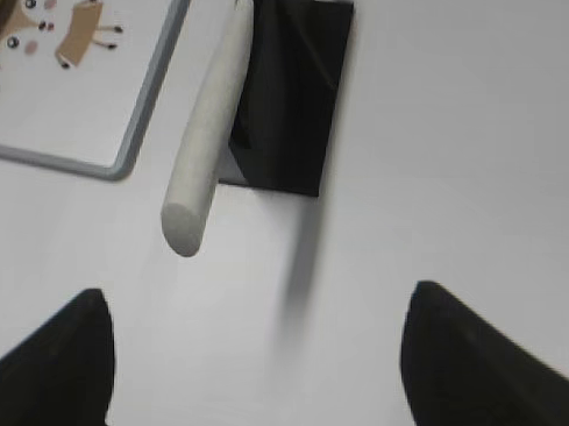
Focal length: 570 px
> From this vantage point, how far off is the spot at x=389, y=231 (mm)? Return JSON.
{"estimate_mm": 386}
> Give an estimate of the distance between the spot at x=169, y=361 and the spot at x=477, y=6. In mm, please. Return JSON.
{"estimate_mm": 338}
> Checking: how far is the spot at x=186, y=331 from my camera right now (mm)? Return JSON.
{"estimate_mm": 381}
